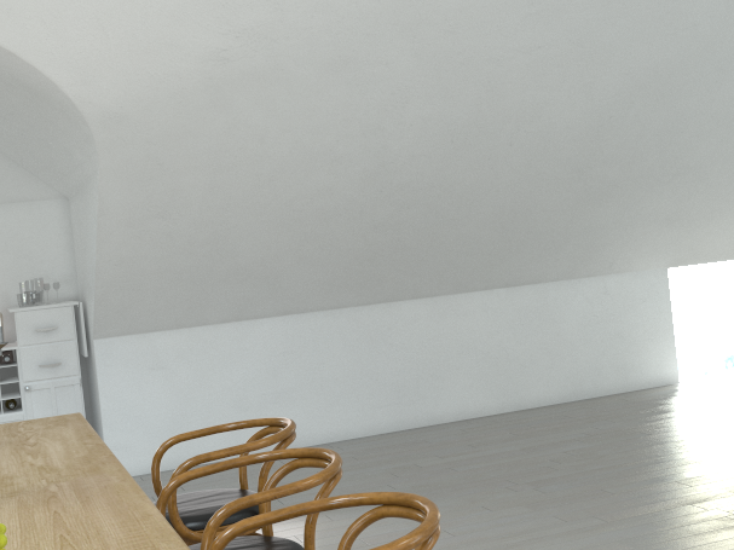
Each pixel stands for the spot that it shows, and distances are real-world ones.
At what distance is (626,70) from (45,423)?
3.94 metres

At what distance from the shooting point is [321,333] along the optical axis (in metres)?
7.39

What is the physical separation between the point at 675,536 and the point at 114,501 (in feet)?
9.02

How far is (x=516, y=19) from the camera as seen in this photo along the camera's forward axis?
5.62 m

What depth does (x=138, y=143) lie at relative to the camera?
5545 mm

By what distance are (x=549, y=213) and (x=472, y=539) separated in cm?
308

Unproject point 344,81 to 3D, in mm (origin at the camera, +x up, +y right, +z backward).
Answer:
(1018, -121, -5618)

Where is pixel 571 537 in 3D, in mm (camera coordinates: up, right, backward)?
(-1114, 868, -4580)

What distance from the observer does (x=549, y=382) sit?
7.99m

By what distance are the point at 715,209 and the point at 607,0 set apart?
268 centimetres

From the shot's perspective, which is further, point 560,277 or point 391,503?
point 560,277

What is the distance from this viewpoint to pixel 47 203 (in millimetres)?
7471

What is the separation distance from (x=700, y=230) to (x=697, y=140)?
1.18 metres

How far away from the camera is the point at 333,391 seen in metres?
7.42

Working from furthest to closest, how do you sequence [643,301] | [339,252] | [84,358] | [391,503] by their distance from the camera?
[643,301]
[84,358]
[339,252]
[391,503]

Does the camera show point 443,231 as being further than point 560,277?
No

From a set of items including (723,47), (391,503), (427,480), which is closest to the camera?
(391,503)

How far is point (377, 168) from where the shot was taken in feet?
20.7

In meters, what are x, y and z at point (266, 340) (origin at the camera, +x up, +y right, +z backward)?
(-0.44, -0.68, -7.26)

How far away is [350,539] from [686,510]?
2.66m

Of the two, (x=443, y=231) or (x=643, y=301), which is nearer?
(x=443, y=231)

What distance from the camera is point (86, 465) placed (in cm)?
298

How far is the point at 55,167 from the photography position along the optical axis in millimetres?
6573
